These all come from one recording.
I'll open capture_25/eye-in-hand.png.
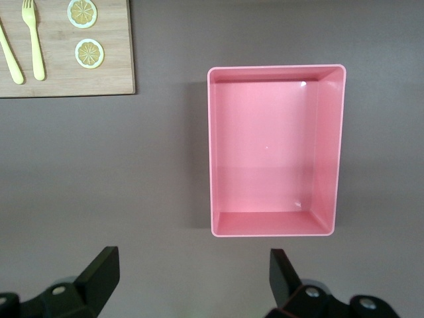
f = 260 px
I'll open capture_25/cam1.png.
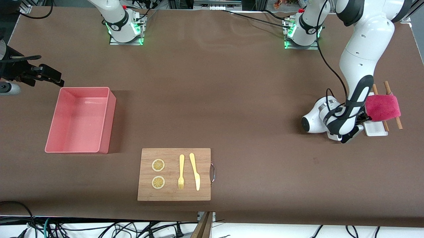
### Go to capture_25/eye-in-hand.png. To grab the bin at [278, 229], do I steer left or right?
right

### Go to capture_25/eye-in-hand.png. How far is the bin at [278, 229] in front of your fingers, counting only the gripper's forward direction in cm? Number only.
34.6

